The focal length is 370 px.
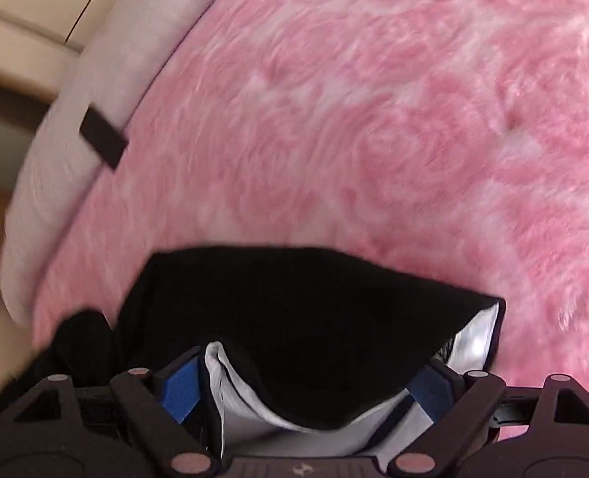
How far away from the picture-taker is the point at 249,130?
35.9 centimetres

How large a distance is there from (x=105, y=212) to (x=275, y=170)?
463 millimetres

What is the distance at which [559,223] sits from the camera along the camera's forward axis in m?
0.15

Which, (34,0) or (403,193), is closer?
(403,193)

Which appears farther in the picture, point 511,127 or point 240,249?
point 240,249

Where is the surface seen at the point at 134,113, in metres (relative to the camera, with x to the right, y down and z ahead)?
(-0.323, -0.260, 0.692)

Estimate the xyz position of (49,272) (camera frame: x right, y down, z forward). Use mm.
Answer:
(-672, 80, 879)

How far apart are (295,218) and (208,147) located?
18.5 centimetres

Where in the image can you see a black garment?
[307, 323]

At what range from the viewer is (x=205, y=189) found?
386 millimetres

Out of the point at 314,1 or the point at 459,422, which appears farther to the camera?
the point at 314,1

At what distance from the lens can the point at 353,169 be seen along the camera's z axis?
0.25 metres

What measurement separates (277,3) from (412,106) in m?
0.30

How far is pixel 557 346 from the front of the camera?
0.14 m

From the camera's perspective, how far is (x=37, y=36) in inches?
60.16

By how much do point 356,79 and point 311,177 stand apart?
0.09m

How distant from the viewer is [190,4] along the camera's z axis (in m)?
0.59

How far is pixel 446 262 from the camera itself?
189 millimetres
